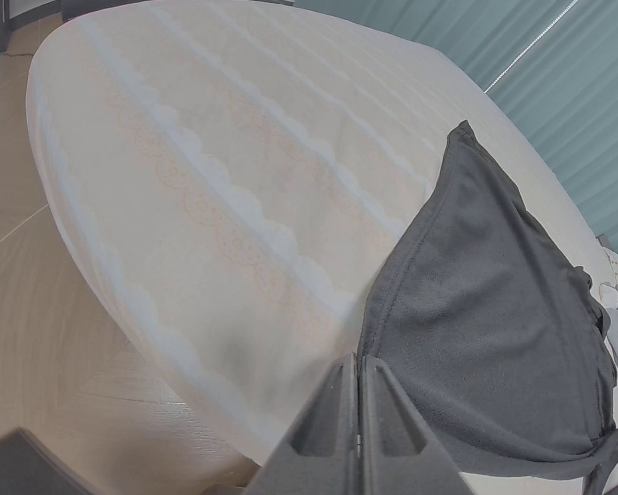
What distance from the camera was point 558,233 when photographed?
1.225ft

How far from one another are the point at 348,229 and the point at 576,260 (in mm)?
641

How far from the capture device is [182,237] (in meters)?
0.121

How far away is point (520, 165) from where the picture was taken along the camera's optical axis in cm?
46.1

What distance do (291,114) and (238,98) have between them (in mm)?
45

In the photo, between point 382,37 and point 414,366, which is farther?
point 382,37

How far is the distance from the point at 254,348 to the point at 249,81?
0.687ft

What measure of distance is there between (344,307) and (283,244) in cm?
4.9

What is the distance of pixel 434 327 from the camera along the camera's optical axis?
13.7 centimetres

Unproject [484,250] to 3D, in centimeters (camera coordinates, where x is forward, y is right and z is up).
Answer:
(19.4, 16.6, -0.4)

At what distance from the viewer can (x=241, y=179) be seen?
0.479 feet

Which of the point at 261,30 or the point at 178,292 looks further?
the point at 261,30

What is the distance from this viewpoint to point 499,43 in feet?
2.729

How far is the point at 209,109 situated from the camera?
0.161 meters

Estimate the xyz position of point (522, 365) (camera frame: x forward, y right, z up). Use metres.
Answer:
(0.148, 0.178, -0.107)

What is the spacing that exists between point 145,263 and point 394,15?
6.297 ft

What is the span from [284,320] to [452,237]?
154 mm

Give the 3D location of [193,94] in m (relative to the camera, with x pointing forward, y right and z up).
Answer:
(0.161, -0.092, 0.113)

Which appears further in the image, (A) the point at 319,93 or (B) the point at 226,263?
(A) the point at 319,93

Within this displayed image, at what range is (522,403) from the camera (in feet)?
0.427

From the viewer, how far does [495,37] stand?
0.827 meters

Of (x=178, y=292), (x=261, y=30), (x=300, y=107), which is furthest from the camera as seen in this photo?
(x=261, y=30)

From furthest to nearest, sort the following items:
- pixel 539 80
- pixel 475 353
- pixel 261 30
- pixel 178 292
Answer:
pixel 539 80, pixel 261 30, pixel 475 353, pixel 178 292
